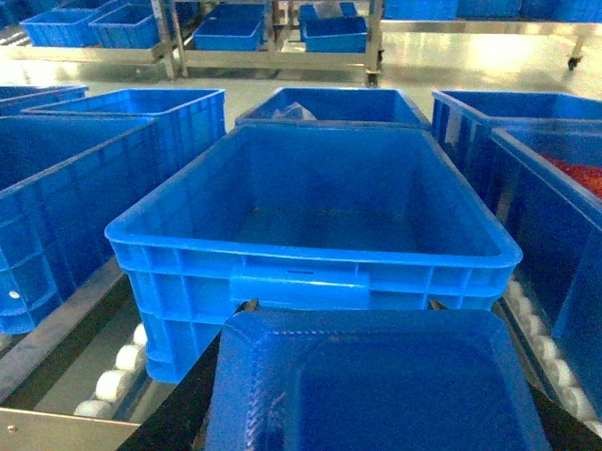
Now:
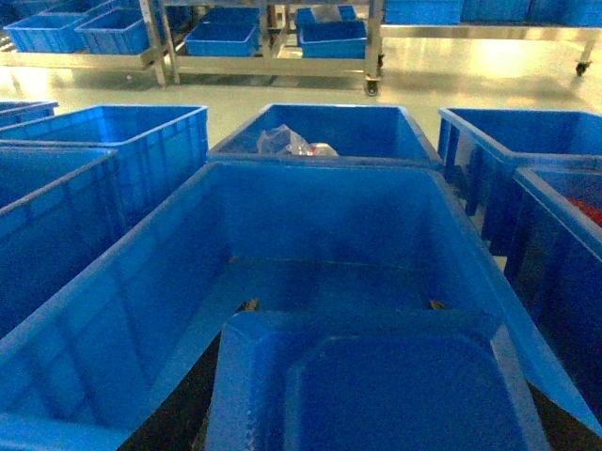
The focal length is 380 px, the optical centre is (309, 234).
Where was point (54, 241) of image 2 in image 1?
[115, 185]
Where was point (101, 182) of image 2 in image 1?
[147, 142]
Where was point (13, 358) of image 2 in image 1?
[136, 221]
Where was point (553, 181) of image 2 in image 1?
[522, 138]
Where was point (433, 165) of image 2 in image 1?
[424, 127]
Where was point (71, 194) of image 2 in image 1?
[127, 148]
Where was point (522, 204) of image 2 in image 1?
[496, 157]
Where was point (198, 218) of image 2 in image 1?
[232, 166]
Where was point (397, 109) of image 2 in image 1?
[395, 91]
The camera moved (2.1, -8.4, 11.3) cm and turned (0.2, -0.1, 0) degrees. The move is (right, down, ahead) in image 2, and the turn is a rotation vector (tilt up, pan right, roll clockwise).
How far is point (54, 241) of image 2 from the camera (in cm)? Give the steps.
In image 1: (115, 185)
Lens distortion: small
Without the rotation = (115, 185) rotated by (-0.2, 0.1, 0) degrees = (116, 186)
Disparity in x = 116 − 54 = 62 px
Pixels from centre = 116 − 309 = -193 px
Depth = (focal length × move right − pixels from centre × move ahead) / disparity = (380 × 2.1 − (-193) × 11.3) / 62 = (798 − (-2180.9)) / 62 = 2978.9 / 62 = 48.0 cm
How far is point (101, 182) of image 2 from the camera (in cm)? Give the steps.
In image 1: (147, 142)
Lens distortion: small
Without the rotation = (147, 142) rotated by (-0.2, 0.1, 0) degrees = (148, 143)
Disparity in x = 148 − 101 = 47 px
Pixels from centre = 148 − 309 = -161 px
Depth = (focal length × move right − pixels from centre × move ahead) / disparity = (380 × 2.1 − (-161) × 11.3) / 47 = (798 − (-1819.3)) / 47 = 2617.3 / 47 = 55.7 cm
